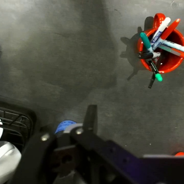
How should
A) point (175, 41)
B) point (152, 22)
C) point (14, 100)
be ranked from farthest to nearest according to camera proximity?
point (14, 100), point (152, 22), point (175, 41)

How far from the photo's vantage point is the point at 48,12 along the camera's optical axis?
16.69 inches

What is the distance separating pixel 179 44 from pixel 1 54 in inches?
15.64

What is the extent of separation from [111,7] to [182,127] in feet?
1.195

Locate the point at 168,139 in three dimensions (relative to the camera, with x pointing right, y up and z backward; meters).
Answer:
(0.218, -0.138, -0.515)

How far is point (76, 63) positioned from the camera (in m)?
0.460

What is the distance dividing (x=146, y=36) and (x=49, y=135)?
0.286 meters

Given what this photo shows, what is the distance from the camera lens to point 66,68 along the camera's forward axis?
1.530 feet

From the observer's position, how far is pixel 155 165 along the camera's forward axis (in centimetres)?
7.9

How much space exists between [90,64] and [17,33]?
17.6 cm

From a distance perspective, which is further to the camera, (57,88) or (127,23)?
(57,88)

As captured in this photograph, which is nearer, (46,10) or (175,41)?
(175,41)

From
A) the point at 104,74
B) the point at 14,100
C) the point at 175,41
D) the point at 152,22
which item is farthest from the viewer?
the point at 14,100

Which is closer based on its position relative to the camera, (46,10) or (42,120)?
(46,10)

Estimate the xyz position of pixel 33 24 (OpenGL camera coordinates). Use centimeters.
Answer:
(-12.8, 15.1, -43.5)

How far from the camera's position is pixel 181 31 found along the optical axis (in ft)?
1.358

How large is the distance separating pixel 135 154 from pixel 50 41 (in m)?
0.384

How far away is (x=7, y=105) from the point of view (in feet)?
1.679

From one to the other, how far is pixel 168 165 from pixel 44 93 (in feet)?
1.444

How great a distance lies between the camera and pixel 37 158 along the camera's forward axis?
9.3cm

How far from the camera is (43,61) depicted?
464 mm

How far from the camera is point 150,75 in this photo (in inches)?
17.91

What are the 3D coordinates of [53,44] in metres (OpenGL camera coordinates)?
(-0.088, 0.110, -0.447)
